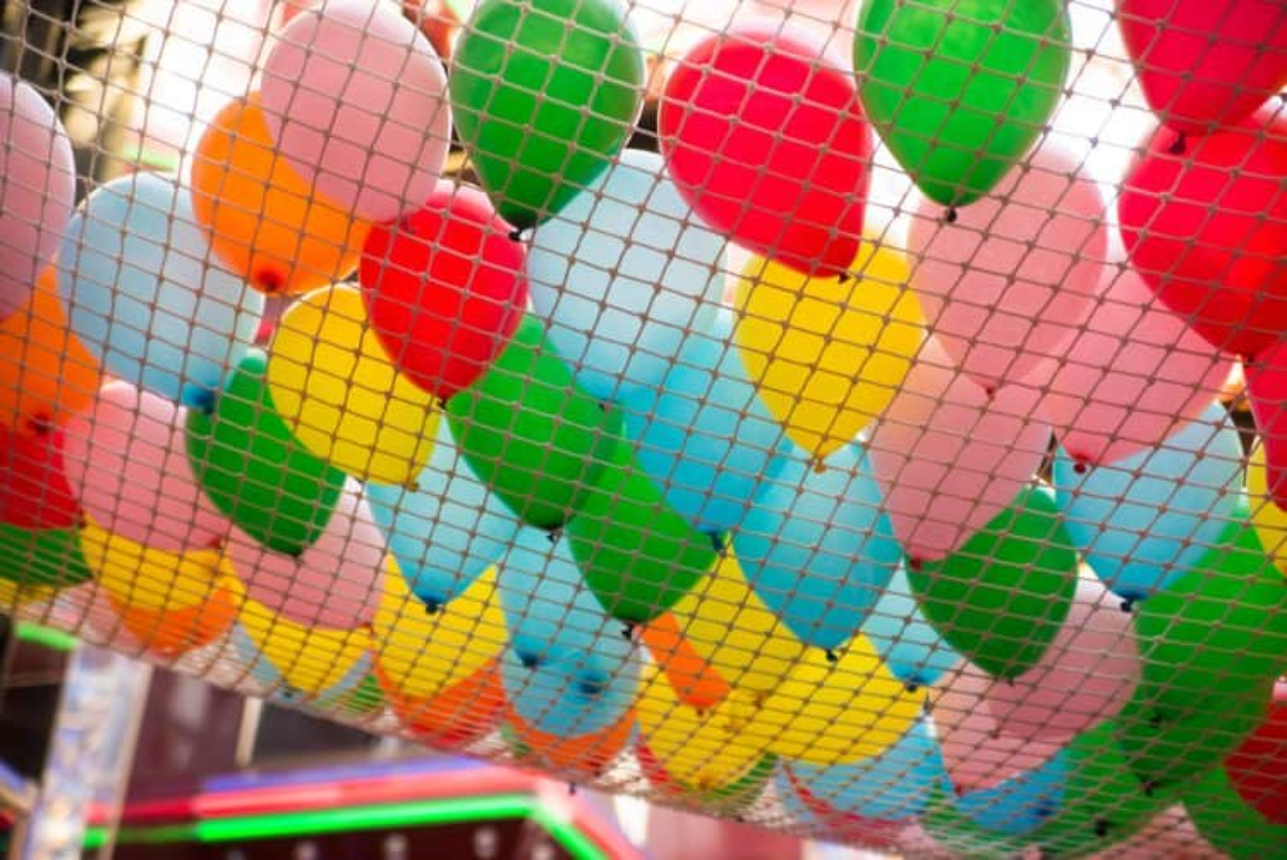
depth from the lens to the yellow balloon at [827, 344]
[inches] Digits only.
101.5

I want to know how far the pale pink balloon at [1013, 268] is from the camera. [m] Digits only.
2.530

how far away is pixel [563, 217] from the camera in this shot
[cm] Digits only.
263.0

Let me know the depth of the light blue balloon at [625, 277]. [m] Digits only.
2.594

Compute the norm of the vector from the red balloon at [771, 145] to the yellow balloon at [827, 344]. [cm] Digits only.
23.1

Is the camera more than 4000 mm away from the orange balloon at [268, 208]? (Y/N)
N

